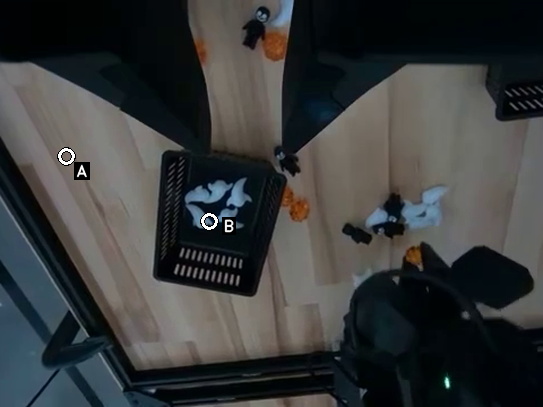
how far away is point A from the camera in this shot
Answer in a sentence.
The distance from the camera to point A is 0.391m.

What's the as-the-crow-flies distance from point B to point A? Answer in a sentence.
A straight line from point B to point A would be 0.162m long.

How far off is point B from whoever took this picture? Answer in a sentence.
The picture puts point B at a depth of 0.414m.

